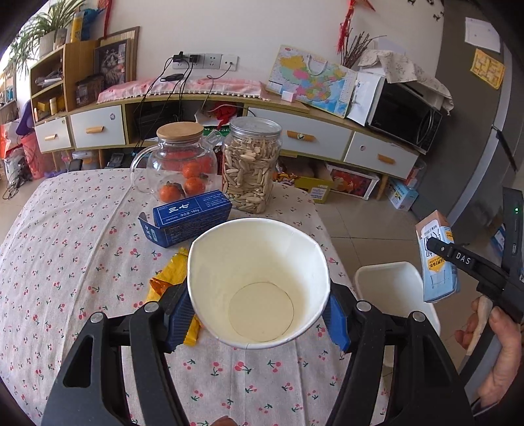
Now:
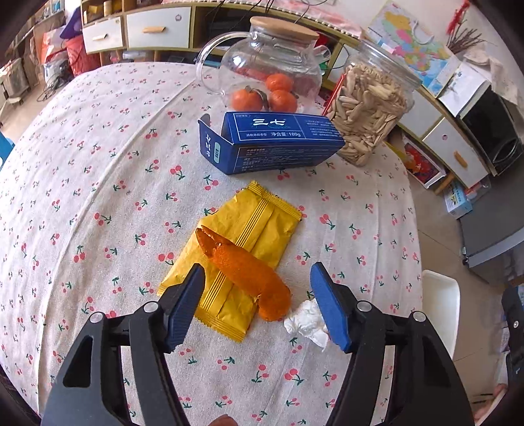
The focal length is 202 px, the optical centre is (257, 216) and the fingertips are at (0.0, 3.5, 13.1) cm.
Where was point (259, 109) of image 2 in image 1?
[178, 197]
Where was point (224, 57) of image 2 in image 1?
[148, 164]
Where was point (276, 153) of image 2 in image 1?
[188, 226]
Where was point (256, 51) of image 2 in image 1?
[165, 157]
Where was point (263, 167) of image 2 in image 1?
[186, 237]
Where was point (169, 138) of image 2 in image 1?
[125, 231]
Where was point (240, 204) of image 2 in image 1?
[175, 263]
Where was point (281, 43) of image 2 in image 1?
[181, 145]
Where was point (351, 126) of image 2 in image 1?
[242, 188]
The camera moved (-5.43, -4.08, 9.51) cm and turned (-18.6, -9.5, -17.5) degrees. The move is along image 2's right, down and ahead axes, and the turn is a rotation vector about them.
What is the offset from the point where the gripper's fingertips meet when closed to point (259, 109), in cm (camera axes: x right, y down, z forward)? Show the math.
Match in image 1: (178, 197)
Lens distortion: too large to triangulate
Estimated depth ≈ 22.6 cm
Right of the camera ≈ 0.2 cm
Down from the camera ≈ -13.3 cm
From the fingertips = (right, down, depth) - fingertips = (0.2, -13.3, 22.6) - (0.0, 3.5, 13.1) = (0.2, -16.8, 9.5) cm
Between the fingers? no
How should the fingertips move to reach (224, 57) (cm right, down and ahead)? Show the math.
Match in image 1: (148, 164)
Lens distortion: too large to triangulate
Estimated depth ≈ 19.1 cm
Right of the camera ≈ -4.1 cm
Down from the camera ≈ -19.8 cm
From the fingertips = (right, down, depth) - fingertips = (-4.1, -19.8, 19.1) - (0.0, 3.5, 13.1) = (-4.1, -23.3, 6.0) cm
Between the fingers? no
